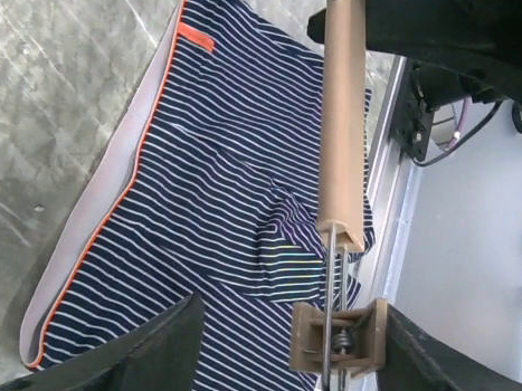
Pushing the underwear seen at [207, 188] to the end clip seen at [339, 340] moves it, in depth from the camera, closer
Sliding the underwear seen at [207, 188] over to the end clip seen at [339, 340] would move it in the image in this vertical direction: down.
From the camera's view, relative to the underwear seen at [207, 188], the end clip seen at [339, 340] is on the right.
